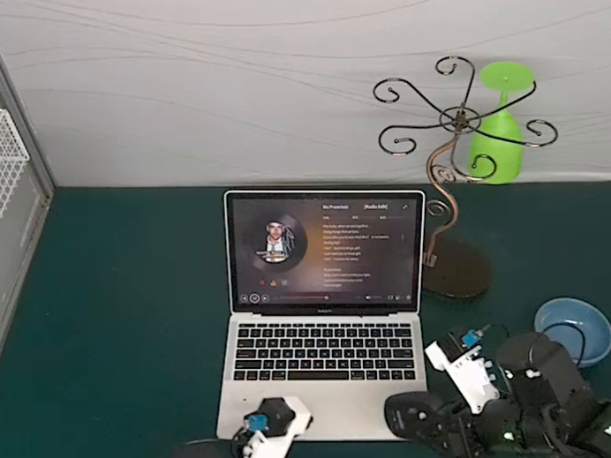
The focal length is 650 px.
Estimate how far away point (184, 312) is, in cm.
104.7
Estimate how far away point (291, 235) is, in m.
0.998
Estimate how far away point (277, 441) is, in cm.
64.8
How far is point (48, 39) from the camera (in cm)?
101.8
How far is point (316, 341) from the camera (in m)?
1.014
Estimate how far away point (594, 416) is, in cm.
61.9
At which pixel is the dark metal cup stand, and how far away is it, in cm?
(456, 271), 110.6 cm
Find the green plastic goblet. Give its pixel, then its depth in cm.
(494, 148), 98.0 cm
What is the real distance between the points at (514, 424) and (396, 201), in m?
0.405
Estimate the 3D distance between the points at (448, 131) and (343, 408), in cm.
43.6
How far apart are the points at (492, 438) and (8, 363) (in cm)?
74.0
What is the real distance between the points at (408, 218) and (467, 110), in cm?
19.2
